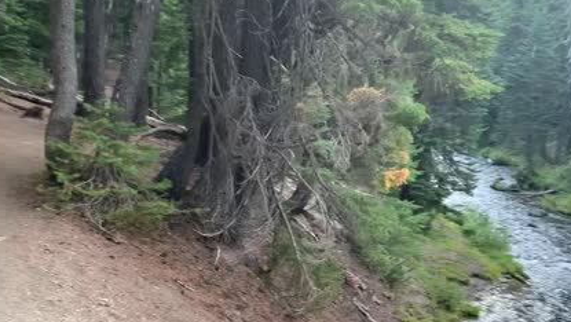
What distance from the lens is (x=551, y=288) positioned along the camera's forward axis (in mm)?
22848

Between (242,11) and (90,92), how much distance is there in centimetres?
810

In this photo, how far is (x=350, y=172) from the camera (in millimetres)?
12950

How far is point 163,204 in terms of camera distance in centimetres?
1080

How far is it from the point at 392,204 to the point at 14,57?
15370 millimetres

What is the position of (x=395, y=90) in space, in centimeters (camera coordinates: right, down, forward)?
(177, -114, 1268)

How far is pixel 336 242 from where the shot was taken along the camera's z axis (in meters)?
13.0

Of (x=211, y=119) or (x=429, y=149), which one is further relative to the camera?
(x=429, y=149)

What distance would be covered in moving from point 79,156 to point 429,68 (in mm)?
5217

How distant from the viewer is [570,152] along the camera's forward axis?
52.8 meters

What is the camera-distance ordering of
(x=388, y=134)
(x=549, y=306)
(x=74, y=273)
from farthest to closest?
1. (x=549, y=306)
2. (x=388, y=134)
3. (x=74, y=273)

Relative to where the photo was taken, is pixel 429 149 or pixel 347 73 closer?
pixel 347 73

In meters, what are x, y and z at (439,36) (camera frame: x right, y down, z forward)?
(2.32, -1.87, 11.92)

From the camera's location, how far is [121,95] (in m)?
12.3

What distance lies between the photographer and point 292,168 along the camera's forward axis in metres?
11.2

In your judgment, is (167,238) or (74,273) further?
(167,238)

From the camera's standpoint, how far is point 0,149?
1446 cm

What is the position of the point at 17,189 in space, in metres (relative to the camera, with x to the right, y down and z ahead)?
(-4.01, 0.42, 11.59)

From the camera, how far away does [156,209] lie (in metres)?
10.8

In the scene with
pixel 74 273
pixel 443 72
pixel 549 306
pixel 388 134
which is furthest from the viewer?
pixel 549 306

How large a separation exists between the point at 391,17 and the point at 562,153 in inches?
1776

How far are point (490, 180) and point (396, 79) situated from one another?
37.3m

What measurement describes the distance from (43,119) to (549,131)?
137 feet
